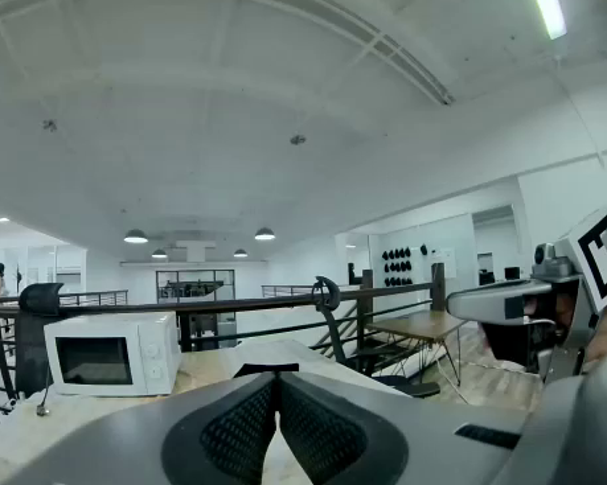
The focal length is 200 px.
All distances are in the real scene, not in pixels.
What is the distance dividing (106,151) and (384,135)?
4739mm

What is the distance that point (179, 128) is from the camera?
2566mm

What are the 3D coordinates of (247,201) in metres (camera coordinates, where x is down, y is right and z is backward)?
(-1.083, -1.403, -5.028)

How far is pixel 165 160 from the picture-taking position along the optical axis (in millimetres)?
3048

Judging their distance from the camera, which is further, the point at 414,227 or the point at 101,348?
the point at 414,227

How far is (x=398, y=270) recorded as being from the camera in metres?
5.112

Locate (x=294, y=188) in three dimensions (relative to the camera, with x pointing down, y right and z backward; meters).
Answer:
(-1.302, -0.205, -4.795)

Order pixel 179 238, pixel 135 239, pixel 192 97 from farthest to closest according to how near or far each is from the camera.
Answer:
pixel 179 238, pixel 135 239, pixel 192 97

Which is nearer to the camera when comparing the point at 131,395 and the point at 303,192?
the point at 131,395

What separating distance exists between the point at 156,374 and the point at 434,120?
404.0cm

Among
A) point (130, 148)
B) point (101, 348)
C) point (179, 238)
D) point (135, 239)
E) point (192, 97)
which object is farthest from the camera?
point (179, 238)

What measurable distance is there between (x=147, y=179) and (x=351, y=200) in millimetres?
4129

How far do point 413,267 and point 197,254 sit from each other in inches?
253.47

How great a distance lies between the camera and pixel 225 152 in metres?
3.330

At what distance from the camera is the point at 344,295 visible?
5.070 feet

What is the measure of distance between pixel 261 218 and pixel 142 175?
11.413ft

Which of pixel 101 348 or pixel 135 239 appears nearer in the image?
pixel 101 348

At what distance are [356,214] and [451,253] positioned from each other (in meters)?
2.330

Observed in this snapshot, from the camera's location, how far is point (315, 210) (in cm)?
499.3

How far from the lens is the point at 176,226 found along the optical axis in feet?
17.681

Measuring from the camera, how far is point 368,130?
3317 mm

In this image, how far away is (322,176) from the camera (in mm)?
4499

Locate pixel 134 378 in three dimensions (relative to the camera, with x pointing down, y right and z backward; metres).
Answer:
(0.402, -0.509, -0.385)
